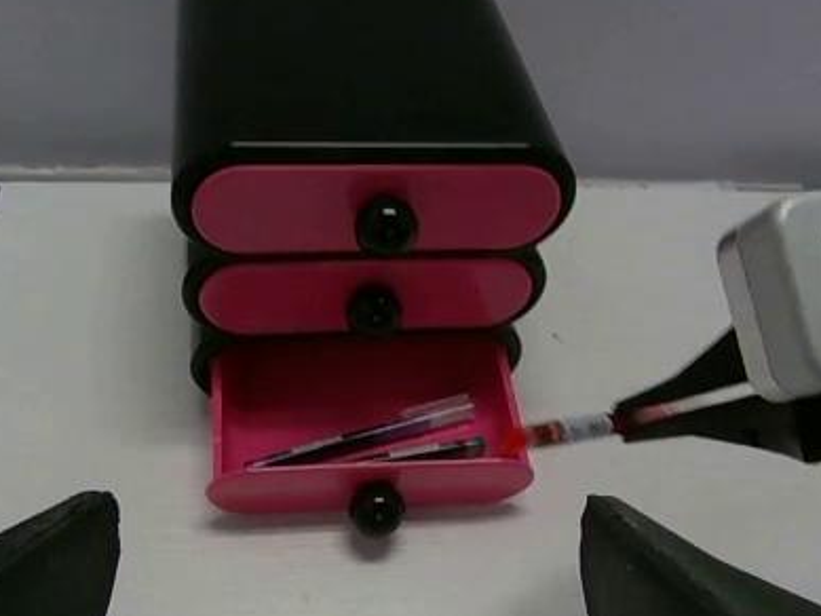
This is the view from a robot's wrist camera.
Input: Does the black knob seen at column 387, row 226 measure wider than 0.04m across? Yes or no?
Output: No
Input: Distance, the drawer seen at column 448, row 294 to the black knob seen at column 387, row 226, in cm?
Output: 7.4cm
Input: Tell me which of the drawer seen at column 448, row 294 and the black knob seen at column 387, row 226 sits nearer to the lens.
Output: The black knob
